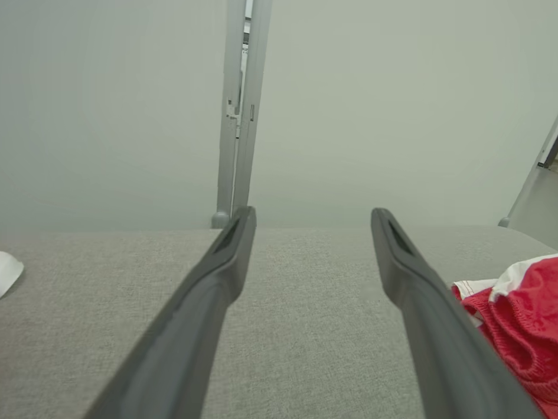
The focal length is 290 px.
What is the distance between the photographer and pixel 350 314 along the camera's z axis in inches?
11.40

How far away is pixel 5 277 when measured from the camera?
266mm

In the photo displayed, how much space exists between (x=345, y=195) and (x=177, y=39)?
0.528m

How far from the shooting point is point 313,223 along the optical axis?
80.7 cm

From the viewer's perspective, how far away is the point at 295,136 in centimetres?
68.0

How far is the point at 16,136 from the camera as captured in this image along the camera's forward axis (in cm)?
55.6

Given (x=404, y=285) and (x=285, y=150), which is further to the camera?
(x=285, y=150)

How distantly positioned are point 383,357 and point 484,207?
94.6 cm

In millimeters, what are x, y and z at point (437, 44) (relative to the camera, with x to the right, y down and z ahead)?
(384, -401, 652)

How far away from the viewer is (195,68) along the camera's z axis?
573mm

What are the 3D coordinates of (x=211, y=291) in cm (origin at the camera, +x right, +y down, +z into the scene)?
(-1.7, 2.0, 7.4)

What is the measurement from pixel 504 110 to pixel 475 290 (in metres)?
0.747

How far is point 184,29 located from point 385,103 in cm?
47.4

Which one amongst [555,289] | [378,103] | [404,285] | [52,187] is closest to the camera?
[404,285]

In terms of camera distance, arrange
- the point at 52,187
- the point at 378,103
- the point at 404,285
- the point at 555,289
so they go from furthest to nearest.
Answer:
the point at 378,103, the point at 52,187, the point at 555,289, the point at 404,285

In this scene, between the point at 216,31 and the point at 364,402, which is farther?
the point at 216,31

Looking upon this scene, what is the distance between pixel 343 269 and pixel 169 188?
1.538 feet

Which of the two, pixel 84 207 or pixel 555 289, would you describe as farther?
pixel 84 207

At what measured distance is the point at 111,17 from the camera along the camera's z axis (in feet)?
1.661

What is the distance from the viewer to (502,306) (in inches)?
10.75

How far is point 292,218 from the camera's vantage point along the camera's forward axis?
0.785 meters

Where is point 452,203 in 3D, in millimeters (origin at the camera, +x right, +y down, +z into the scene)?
(568, -19, 900)

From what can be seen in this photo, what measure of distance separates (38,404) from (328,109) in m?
0.657
